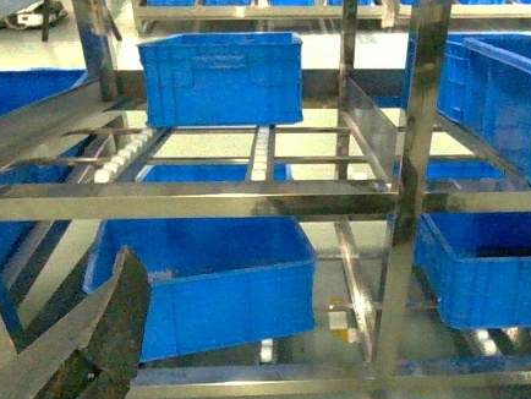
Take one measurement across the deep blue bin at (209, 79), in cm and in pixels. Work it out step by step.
Actual span ≈ 29.8 cm
Opposite edges: (145, 81), (299, 77)
Apparent span = √((299 - 145)² + (81 - 77)²) = 154 px
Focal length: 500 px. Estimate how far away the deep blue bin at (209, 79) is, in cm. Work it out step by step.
Distance from the camera = focal length × actual span / apparent span = 500 × 29.8 / 154 = 96.8 cm
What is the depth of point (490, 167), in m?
1.045
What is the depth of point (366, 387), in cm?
92.3
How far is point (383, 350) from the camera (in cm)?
87.8
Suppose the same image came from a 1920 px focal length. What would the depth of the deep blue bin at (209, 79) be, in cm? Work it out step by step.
Distance from the camera = focal length × actual span / apparent span = 1920 × 29.8 / 154 = 371.5 cm
